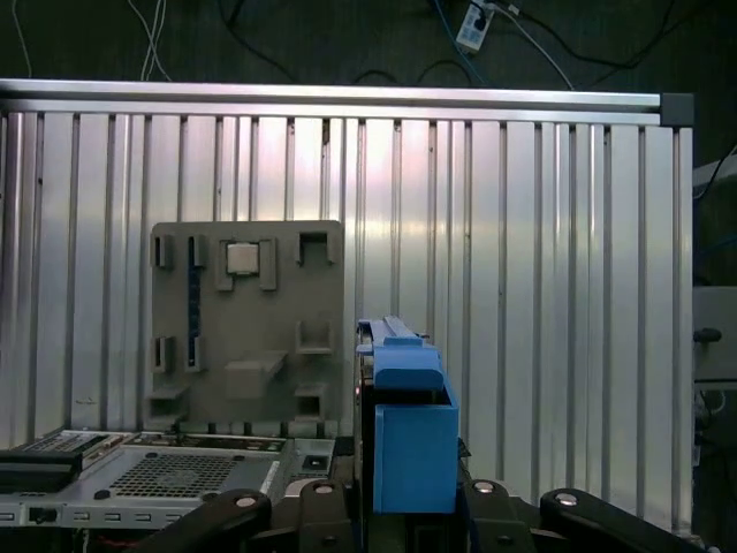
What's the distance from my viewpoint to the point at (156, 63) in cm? The point at (156, 63) sits about 135cm away.
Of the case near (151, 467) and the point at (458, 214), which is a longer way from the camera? The more distant is the point at (458, 214).
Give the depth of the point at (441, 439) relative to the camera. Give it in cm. Looks like 11cm.
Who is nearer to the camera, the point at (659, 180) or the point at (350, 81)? I'd say the point at (659, 180).
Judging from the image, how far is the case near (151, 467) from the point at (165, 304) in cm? 17cm
